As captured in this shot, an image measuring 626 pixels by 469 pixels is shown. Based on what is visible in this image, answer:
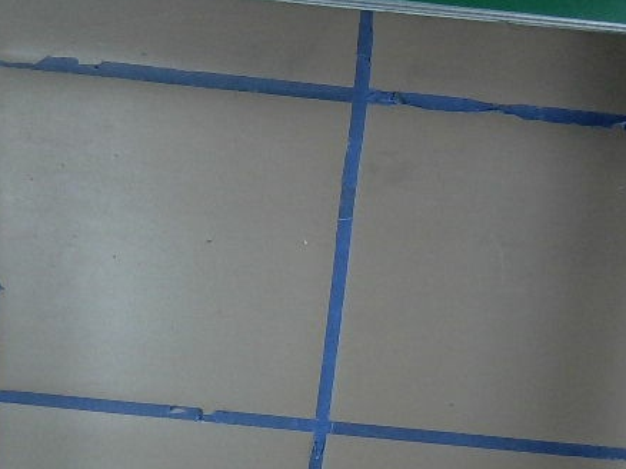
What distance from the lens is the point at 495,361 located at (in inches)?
18.94

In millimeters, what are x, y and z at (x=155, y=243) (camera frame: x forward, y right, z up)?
(466, -111, -7)

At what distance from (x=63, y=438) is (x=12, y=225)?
0.16 m

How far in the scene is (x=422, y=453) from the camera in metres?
0.49

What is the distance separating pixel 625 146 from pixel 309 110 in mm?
218

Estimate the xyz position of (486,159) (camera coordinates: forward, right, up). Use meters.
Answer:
(0.459, 0.119, 0.051)

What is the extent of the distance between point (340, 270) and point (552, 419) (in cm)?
19.3

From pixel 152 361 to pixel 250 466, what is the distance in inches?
4.27

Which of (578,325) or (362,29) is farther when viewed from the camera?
(578,325)

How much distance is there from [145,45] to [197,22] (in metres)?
0.04

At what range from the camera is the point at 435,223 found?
18.33 inches

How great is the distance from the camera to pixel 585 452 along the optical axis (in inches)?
19.38

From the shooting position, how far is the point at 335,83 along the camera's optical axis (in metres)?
0.45

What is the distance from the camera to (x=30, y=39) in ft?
1.46

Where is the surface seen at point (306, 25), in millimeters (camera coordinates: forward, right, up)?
(444, -4, 139)

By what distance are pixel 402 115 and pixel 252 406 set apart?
0.23m

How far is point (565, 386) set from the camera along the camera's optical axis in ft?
1.59

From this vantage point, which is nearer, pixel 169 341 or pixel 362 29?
pixel 362 29

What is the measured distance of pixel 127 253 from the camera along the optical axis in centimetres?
46.7

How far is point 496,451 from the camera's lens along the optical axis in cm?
49.2
